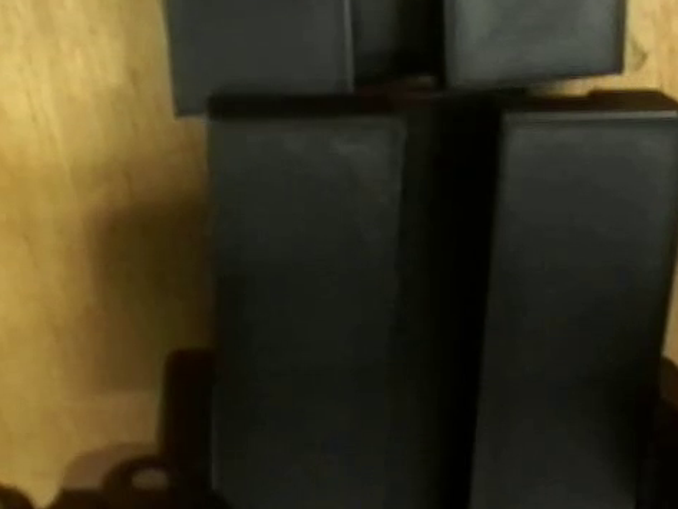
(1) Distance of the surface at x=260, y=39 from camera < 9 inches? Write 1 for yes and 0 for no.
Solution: 1
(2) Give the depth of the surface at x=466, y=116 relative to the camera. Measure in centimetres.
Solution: about 14.3 centimetres
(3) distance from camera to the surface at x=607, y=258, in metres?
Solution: about 0.140 metres
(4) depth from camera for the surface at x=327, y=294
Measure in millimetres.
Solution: about 135 millimetres
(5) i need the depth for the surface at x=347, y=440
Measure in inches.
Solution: about 5.6 inches
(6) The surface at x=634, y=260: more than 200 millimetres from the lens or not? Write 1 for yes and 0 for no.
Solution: 0
